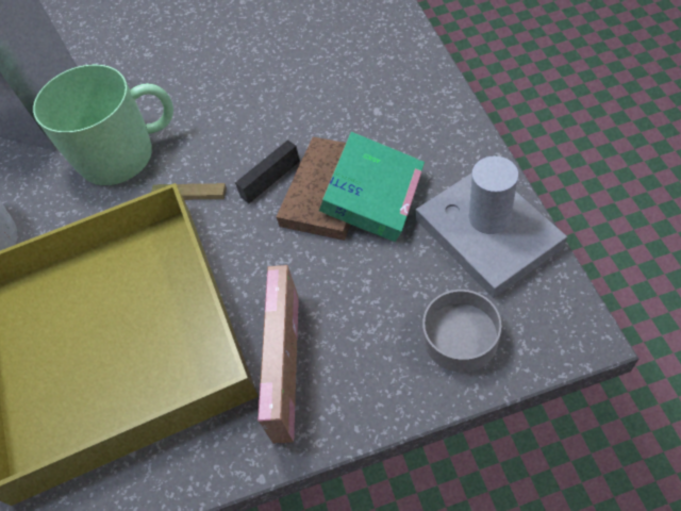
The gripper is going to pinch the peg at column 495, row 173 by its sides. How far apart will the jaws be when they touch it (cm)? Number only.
3.7
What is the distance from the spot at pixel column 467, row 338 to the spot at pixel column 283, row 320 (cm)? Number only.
15.1
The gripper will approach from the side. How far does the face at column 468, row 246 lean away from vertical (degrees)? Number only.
90
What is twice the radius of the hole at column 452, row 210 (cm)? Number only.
1.3
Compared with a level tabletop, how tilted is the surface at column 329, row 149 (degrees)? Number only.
0
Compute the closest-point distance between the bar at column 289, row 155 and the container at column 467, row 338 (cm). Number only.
21.2
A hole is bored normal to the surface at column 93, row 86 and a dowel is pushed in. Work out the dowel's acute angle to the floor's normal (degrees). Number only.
89
